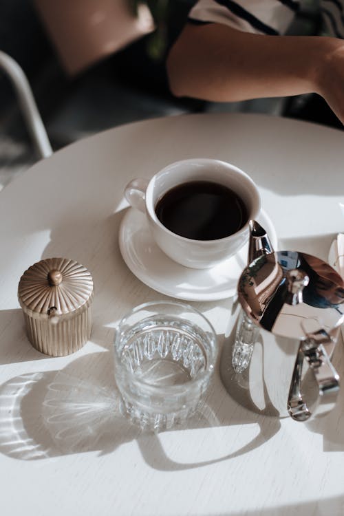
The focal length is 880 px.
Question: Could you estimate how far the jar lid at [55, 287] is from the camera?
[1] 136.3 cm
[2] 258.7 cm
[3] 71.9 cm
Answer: [3]

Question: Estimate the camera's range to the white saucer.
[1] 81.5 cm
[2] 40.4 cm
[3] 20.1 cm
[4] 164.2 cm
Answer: [1]

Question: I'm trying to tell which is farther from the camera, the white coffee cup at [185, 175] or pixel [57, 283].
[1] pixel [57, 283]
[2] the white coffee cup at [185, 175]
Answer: [2]

